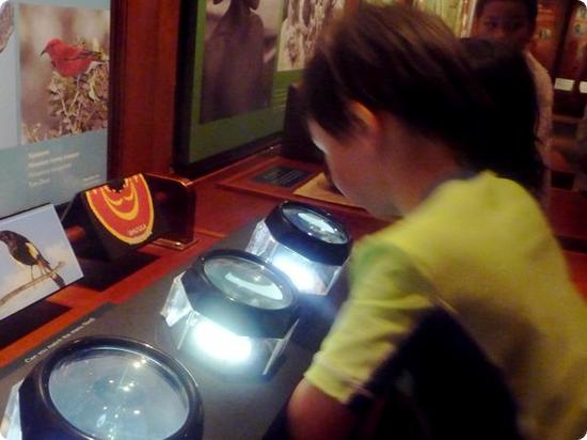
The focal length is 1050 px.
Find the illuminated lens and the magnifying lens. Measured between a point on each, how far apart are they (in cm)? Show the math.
Illuminated lens: at (315, 225), depth ≈ 126.5 cm
Magnifying lens: at (303, 245), depth ≈ 119.8 cm
Gap in the image plane ≈ 2.6 cm
Depth gap = 126.5 − 119.8 = 6.7 cm
Straight-line distance = √(gap in the image plane² + depth gap²) = √(2.6² + 6.7²) = 7.2 cm
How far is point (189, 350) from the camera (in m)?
1.04
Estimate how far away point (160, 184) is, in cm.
129.7
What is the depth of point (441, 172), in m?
1.04
